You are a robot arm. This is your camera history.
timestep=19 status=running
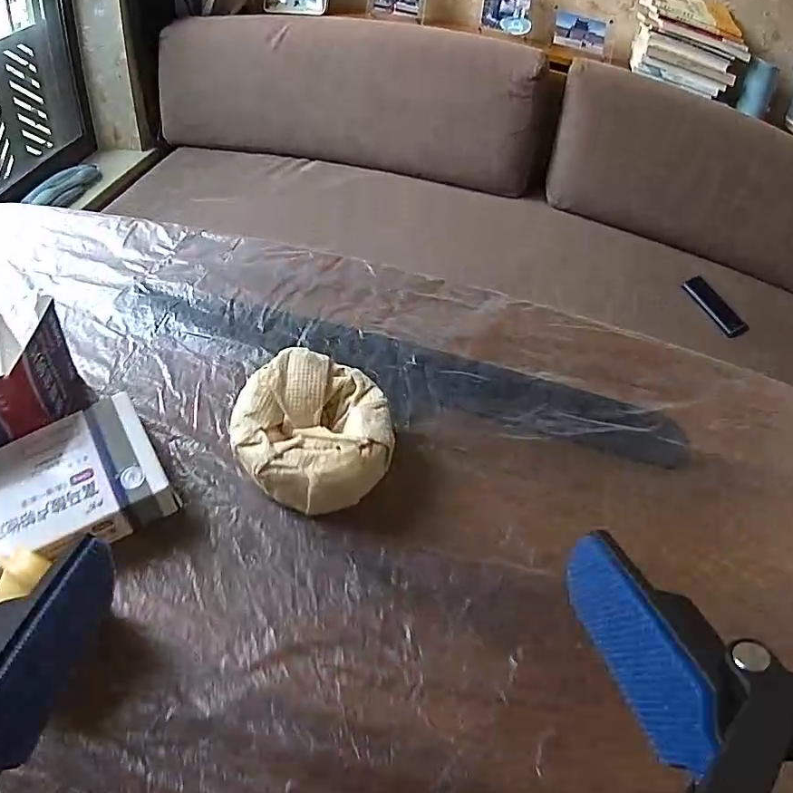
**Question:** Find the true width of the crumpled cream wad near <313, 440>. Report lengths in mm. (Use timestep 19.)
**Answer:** 54 millimetres

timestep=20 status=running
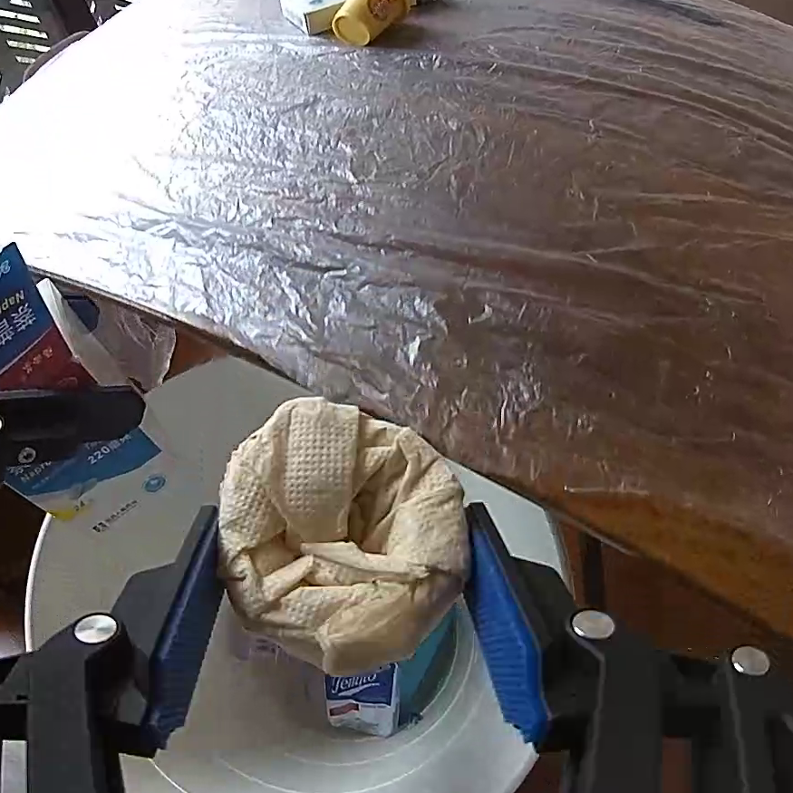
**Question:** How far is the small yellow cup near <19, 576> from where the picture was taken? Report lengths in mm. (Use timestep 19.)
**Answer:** 135 millimetres

